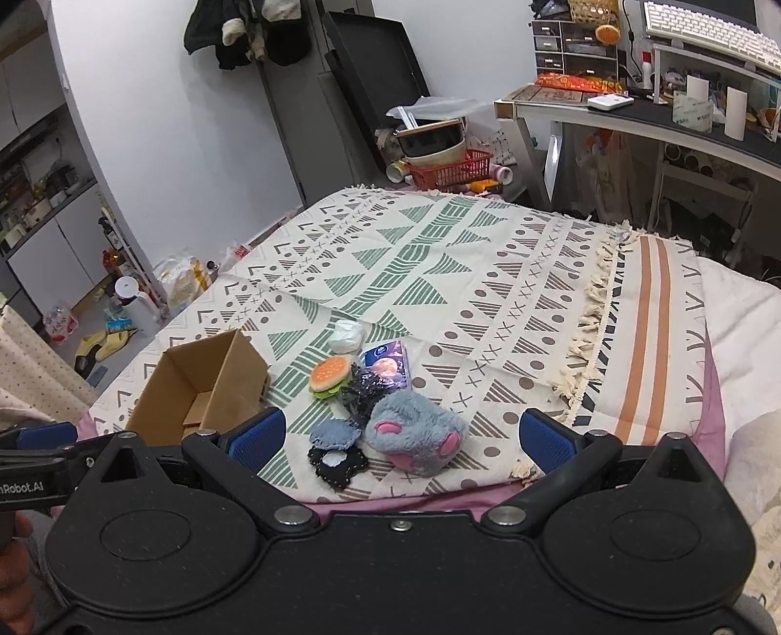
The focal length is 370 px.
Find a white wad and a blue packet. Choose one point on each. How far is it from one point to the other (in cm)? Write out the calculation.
White wad: at (345, 336), depth ≈ 48.9 cm
Blue packet: at (388, 364), depth ≈ 43.8 cm
Offset across the image ≈ 6.8 cm
Depth offset = 48.9 − 43.8 = 5.1 cm
Straight-line distance = √(offset across the image² + depth offset²) = √(6.8² + 5.1²) = 8.5 cm
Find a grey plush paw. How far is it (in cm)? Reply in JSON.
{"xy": [415, 433], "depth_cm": 32.6}
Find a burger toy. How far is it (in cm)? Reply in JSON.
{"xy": [332, 375], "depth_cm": 43.4}
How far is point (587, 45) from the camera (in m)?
0.607
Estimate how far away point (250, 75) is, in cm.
138.6
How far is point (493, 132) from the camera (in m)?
0.855
